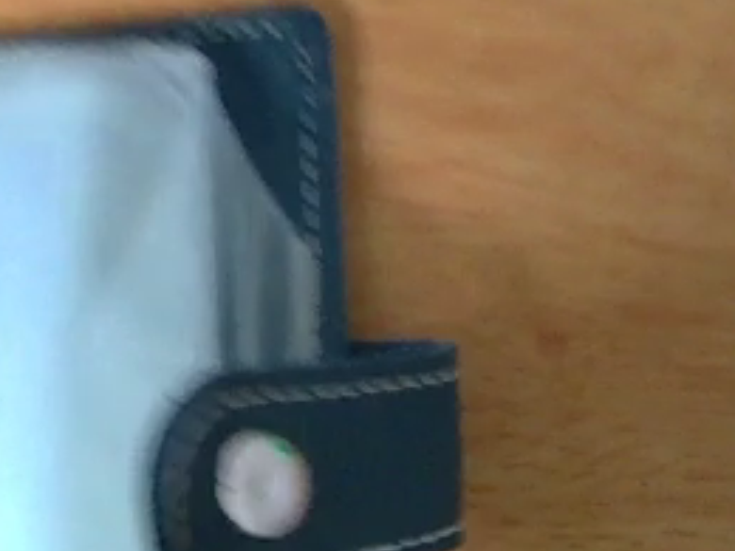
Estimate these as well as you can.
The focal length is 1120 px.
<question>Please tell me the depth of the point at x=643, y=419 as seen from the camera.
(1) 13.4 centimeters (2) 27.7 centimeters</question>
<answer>1</answer>
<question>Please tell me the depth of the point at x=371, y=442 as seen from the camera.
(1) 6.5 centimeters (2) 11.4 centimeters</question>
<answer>2</answer>
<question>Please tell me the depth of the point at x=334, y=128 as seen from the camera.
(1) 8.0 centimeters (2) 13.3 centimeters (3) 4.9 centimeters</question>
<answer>2</answer>
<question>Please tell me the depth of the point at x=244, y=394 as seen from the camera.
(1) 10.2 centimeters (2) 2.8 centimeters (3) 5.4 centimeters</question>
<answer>1</answer>
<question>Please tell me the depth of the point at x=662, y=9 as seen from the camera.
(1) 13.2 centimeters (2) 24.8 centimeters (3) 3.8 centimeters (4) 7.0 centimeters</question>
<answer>1</answer>
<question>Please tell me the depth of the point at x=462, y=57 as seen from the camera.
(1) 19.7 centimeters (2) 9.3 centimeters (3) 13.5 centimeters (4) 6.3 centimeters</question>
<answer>3</answer>
